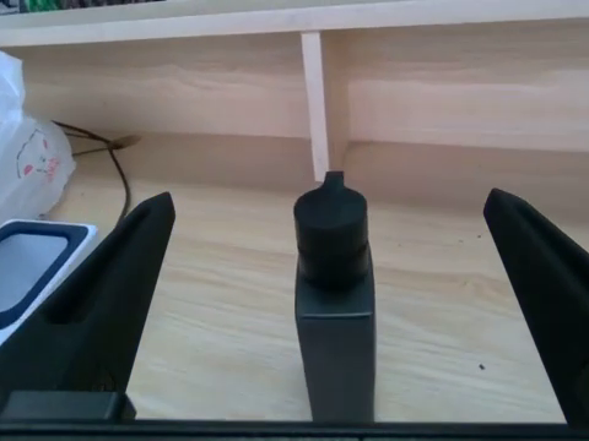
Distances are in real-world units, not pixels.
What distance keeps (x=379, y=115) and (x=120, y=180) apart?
1.062 ft

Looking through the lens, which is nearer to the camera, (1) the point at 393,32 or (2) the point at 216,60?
(1) the point at 393,32

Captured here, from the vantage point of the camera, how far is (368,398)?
0.19m

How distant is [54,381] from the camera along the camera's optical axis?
6.5 cm

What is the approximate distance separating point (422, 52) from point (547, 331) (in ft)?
1.24

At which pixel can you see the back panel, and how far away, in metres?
[465, 91], 0.407 metres

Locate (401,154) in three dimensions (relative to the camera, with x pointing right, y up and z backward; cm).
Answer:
(12.0, 7.3, -44.7)

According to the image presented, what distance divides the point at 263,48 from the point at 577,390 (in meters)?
0.46

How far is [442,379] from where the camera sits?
23.7 cm

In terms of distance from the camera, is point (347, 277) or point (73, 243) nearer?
point (347, 277)

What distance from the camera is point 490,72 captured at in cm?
38.8

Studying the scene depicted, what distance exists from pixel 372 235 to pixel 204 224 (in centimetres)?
16.5

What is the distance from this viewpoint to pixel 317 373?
0.18 m

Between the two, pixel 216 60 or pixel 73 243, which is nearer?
pixel 73 243

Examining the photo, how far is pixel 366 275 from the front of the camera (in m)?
0.17

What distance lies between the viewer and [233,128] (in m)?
0.55

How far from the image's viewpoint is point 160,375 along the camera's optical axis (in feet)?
0.88

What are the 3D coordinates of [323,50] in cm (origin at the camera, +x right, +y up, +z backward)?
(2.6, 15.6, -36.6)

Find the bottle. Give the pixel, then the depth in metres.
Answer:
(334, 331), 0.165 metres
